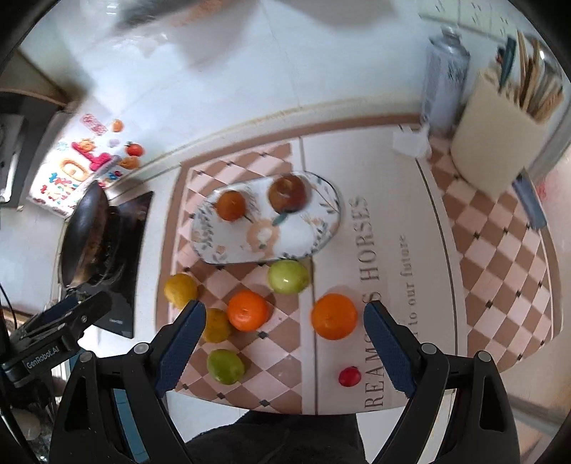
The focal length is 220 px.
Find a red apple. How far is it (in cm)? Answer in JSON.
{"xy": [287, 193], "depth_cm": 32.8}
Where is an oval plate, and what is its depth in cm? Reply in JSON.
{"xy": [228, 250], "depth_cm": 38.3}
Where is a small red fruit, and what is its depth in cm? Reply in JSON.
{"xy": [349, 377], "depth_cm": 24.9}
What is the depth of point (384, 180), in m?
0.353
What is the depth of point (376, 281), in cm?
30.5
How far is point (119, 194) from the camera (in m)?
0.610
